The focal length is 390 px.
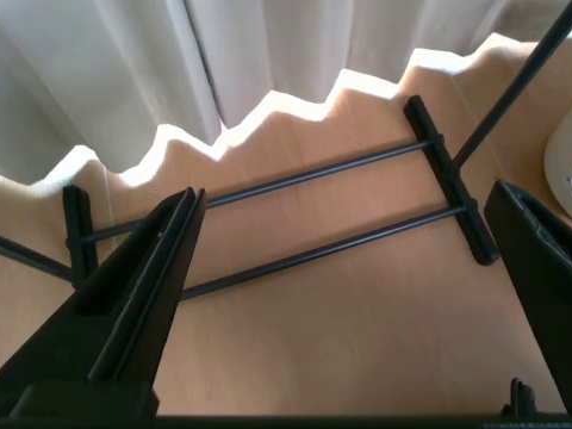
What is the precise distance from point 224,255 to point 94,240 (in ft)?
0.83

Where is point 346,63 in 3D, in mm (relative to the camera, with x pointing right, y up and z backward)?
(138, 346, -883)

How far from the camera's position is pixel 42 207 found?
837 mm

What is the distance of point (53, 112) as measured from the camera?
28.54 inches

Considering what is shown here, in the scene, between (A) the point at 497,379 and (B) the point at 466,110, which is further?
(B) the point at 466,110

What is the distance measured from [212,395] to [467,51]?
36.31 inches

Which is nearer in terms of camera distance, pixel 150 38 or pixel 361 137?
pixel 150 38

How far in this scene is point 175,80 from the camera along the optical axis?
2.258 feet

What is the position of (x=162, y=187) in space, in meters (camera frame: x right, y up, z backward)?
(-0.259, 0.057, -0.847)

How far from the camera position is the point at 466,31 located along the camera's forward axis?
0.84 metres

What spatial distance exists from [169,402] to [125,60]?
1.912 feet

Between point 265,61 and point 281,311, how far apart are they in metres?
0.49

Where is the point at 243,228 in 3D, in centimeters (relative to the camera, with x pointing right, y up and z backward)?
(-8.5, -2.7, -80.1)

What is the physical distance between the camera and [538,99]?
907 mm

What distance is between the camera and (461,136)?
868 millimetres

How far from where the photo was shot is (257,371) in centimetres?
69.4

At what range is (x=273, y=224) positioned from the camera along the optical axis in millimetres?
801

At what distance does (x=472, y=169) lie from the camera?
0.83 meters

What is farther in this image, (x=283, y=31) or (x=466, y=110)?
(x=466, y=110)

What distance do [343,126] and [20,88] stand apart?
2.003 feet

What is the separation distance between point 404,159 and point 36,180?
788 mm
